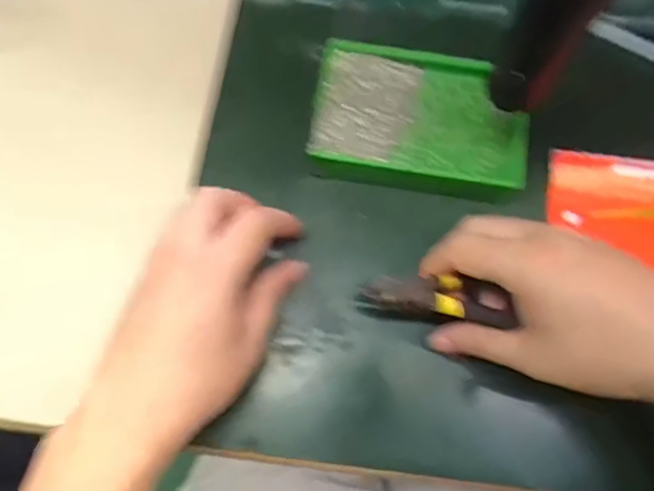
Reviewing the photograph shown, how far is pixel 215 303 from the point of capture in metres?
0.269

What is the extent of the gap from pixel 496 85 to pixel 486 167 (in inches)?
2.62

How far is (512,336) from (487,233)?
58 millimetres

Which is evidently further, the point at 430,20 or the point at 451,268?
the point at 430,20

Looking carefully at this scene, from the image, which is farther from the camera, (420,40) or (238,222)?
(420,40)

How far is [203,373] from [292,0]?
0.970 ft

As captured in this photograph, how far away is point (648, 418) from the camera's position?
282 mm

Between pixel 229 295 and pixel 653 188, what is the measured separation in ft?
1.037

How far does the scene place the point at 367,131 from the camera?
342mm

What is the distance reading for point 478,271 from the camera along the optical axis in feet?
0.932

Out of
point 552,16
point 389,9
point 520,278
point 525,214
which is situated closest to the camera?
point 552,16

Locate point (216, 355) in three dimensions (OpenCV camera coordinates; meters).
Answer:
(-0.058, 0.057, 0.270)

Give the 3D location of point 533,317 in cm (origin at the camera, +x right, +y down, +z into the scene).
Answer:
(10.7, 3.7, 26.7)

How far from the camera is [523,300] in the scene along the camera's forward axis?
0.269 m

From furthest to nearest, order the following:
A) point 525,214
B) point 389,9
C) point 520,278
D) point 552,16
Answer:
point 389,9 > point 525,214 > point 520,278 > point 552,16

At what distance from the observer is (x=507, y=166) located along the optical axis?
332 millimetres

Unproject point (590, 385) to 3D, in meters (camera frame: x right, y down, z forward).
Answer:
(0.132, 0.070, 0.257)

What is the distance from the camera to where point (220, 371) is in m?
0.272

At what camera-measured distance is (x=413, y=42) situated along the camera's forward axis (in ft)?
1.368

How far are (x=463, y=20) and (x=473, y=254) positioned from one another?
209mm

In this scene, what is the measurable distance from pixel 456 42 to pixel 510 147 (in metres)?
0.126

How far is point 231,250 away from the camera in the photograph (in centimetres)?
27.8

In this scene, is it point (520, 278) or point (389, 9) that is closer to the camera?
point (520, 278)
